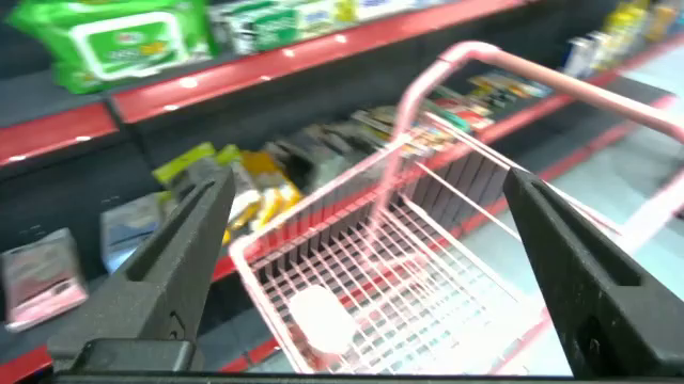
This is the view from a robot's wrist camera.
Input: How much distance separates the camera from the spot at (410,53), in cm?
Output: 109.8 cm.
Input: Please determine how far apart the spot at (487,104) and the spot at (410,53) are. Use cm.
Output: 29.4 cm.
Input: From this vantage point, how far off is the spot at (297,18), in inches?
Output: 21.9 in.
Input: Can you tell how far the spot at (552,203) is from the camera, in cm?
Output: 10.9 cm.
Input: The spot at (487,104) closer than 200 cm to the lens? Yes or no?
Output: Yes.
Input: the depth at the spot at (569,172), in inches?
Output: 69.0 in.
